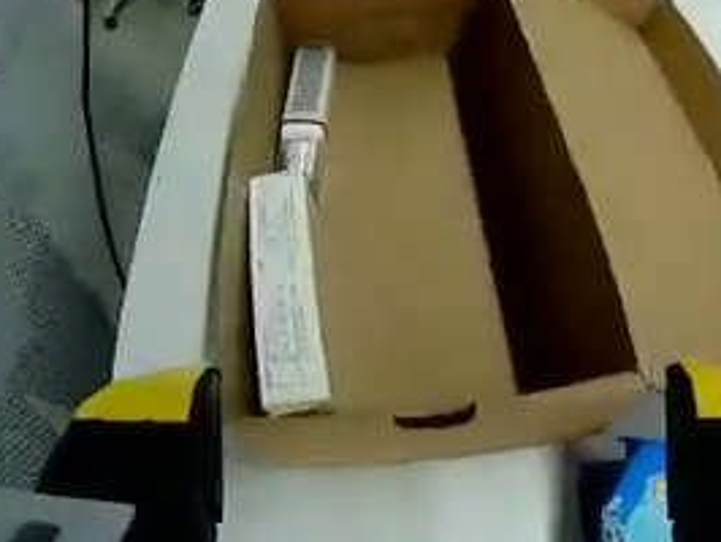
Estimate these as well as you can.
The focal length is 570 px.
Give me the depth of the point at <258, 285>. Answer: It's roughly 24.7 cm from the lens.
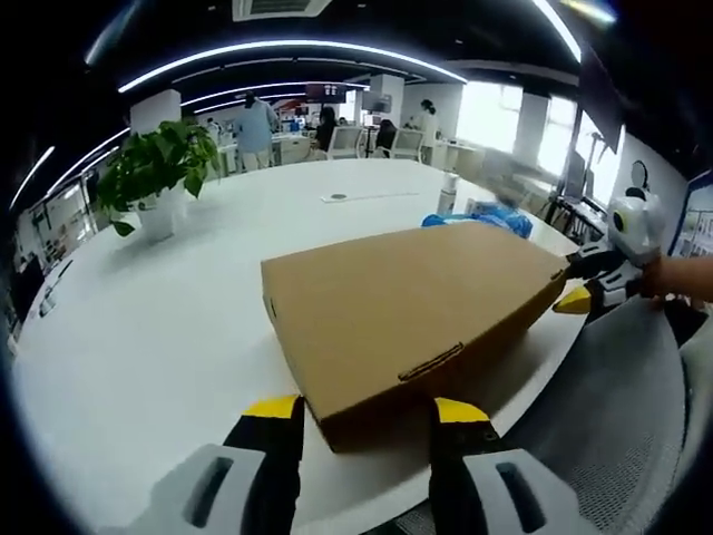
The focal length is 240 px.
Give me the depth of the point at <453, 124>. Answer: It's roughly 410.0 cm from the lens.
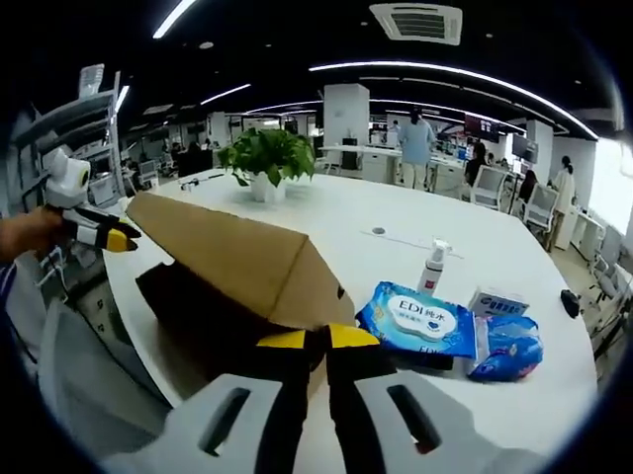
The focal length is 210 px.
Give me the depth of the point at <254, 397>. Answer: It's roughly 4.7 cm from the lens.
